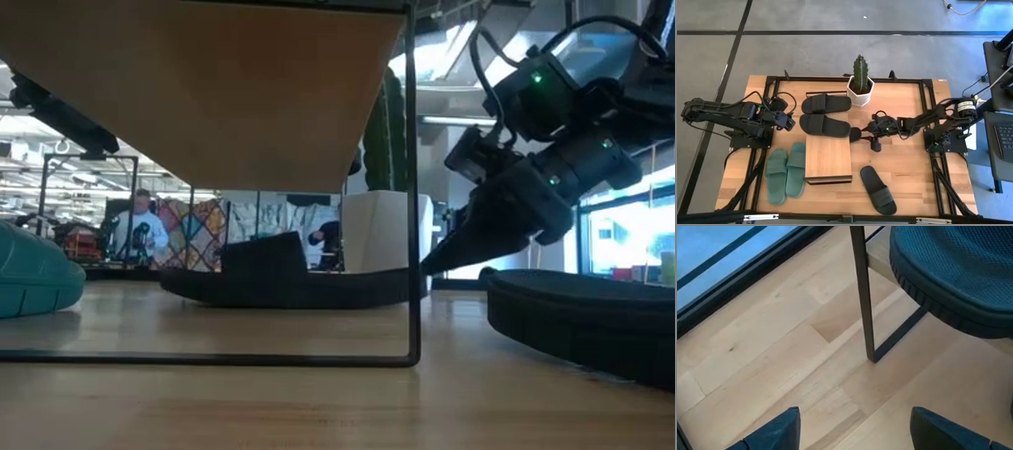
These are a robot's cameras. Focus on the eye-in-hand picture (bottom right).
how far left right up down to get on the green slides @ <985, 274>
2.3 in to the right, 2.3 in up
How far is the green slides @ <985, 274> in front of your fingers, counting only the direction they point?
0.9 in
